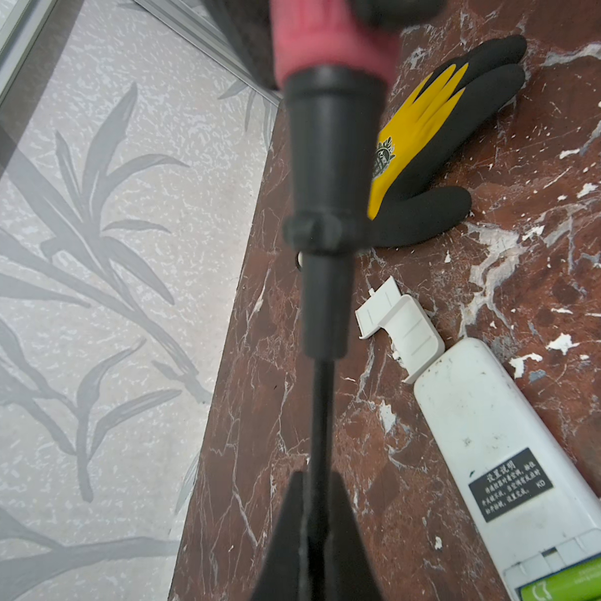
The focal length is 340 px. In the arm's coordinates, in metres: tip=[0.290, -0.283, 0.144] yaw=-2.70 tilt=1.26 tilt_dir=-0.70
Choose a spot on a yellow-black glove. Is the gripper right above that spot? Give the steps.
Yellow-black glove: pixel (459, 96)
Where the gripper would land: (521, 507)
Error right in the picture ≈ 0.046 m, after correcting for the viewing angle (in raw pixels, the point is left of the landing spot)
Error up in the picture ≈ 0.229 m
Picture right, in the arm's axes = (cos(yaw), sin(yaw)) = (cos(-2.70), sin(-2.70)) = (-0.904, -0.427)
Picture up, in the arm's axes = (-sin(yaw), cos(yaw)) = (0.427, -0.904)
Move = error right · picture right + error up · picture up = 0.046 · (-0.904, -0.427) + 0.229 · (0.427, -0.904) = (0.056, -0.227) m
Target = tip + move = (0.290, -0.283) + (0.056, -0.227) = (0.346, -0.510) m
Length of the move = √(0.056² + (-0.227)²) = 0.234 m
Lined up (within 0.02 m)? 0.234 ≥ 0.02, so no
